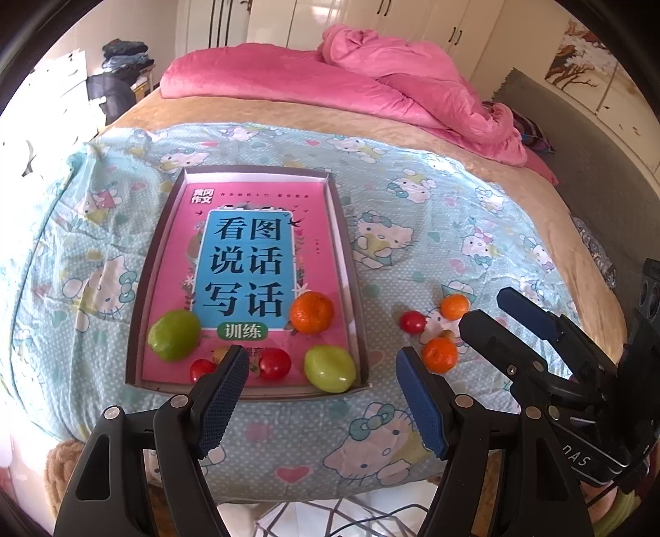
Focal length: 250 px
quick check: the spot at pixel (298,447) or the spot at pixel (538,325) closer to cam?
spot at pixel (538,325)
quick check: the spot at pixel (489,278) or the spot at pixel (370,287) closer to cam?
spot at pixel (370,287)
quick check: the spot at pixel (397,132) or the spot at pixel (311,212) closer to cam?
spot at pixel (311,212)
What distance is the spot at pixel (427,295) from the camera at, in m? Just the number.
0.325
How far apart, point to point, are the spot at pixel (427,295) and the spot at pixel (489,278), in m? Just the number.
0.151
